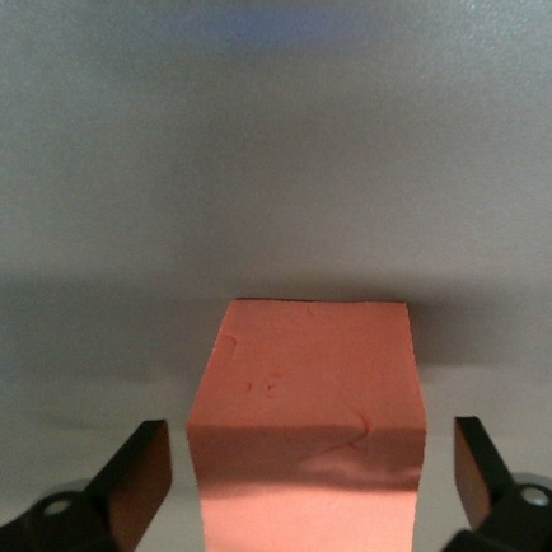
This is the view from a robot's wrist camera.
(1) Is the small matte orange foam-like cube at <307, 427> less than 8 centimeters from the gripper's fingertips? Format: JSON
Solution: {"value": true}
